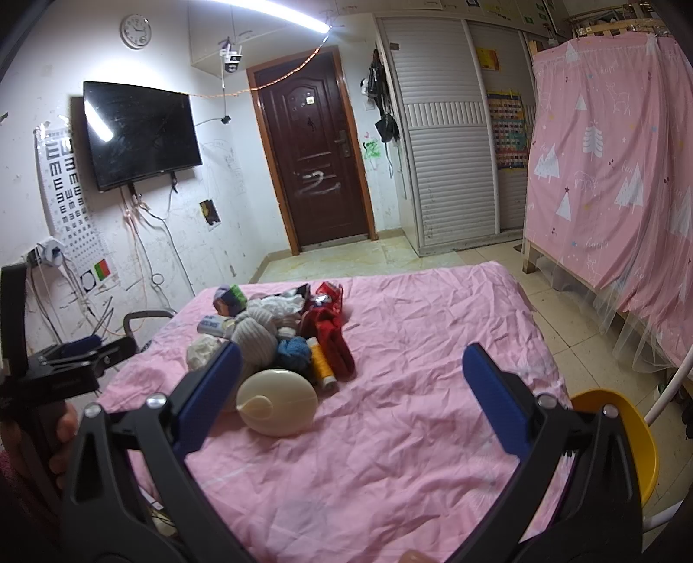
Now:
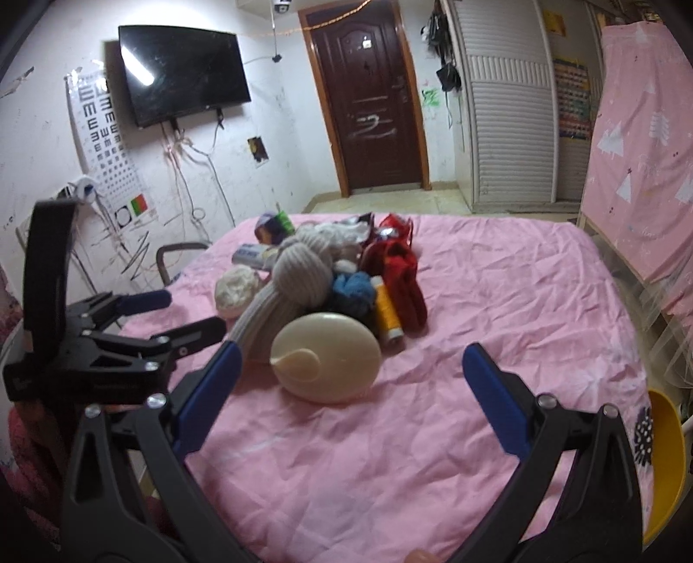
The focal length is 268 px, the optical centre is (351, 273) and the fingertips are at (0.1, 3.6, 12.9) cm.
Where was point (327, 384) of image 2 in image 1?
[279, 420]
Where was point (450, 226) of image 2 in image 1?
[377, 286]
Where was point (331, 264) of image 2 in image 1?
[275, 332]
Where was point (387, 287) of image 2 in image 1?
[321, 346]
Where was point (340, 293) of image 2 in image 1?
[283, 354]
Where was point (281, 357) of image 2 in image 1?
[244, 404]
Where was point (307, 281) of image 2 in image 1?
[258, 347]
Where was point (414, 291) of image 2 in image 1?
[341, 347]
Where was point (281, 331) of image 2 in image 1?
[242, 385]
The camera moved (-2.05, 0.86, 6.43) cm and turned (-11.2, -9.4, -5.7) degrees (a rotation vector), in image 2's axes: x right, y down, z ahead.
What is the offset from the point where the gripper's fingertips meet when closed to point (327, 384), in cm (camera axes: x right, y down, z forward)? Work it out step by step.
In image 1: (279, 420)
Lens distortion: too large to triangulate
Depth by eye ≈ 15.2 cm
Right of the camera ≈ -1.4 cm
Down from the camera ≈ 6.8 cm
From the fingertips = (right, down, depth) - fingertips = (-1.4, 6.8, 15.2) - (0.1, 3.6, 12.9) = (-1.5, 3.2, 2.3) cm
Between the fingers? no
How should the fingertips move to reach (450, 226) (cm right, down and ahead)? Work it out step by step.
In image 1: (377, 286)
Lens distortion: too large to triangulate
Depth by eye ≈ 32.1 cm
Right of the camera ≈ 12.7 cm
Down from the camera ≈ -6.0 cm
From the fingertips = (right, down, depth) - fingertips = (12.7, -6.0, 32.1) - (0.1, 3.6, 12.9) = (12.6, -9.6, 19.2) cm
Between the fingers? no
